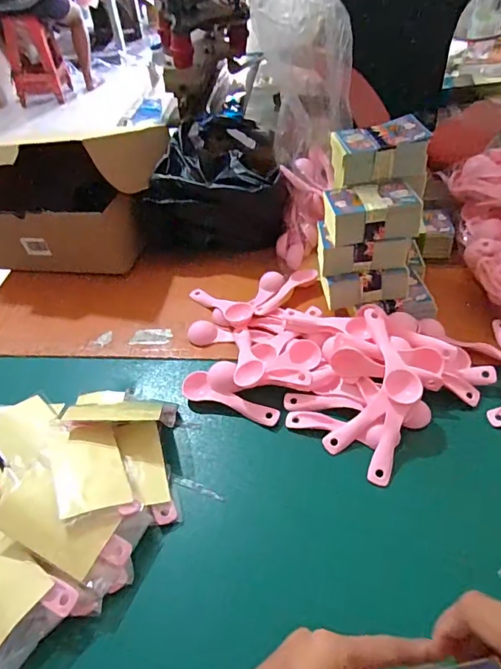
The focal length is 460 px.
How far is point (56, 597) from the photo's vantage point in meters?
0.36

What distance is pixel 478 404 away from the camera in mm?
484

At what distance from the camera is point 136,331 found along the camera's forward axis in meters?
0.60

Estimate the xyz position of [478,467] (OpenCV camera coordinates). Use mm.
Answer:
(218, 127, 443)

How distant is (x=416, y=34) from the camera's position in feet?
2.65

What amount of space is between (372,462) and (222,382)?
0.18 m

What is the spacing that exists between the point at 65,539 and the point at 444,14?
3.042 ft

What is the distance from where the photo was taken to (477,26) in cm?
111.1

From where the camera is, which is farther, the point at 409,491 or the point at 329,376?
the point at 329,376

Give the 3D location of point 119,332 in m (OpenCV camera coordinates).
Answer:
(-0.170, -0.003, 0.603)

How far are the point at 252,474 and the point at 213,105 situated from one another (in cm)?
69.5

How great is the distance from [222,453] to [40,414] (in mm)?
198

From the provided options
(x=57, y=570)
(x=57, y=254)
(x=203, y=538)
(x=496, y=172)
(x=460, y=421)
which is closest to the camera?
(x=57, y=570)

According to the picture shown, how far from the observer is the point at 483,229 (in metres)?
0.60

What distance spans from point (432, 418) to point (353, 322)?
0.13 meters

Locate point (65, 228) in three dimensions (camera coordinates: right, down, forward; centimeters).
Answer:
(-26.2, -15.0, 65.7)

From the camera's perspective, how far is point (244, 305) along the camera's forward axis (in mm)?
594

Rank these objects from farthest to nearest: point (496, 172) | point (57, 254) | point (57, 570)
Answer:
point (57, 254) → point (496, 172) → point (57, 570)

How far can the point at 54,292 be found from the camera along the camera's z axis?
0.67 m

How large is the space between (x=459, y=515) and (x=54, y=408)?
41.7 centimetres

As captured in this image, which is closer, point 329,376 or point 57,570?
point 57,570

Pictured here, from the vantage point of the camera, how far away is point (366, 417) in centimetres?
46.6

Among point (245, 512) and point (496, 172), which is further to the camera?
point (496, 172)
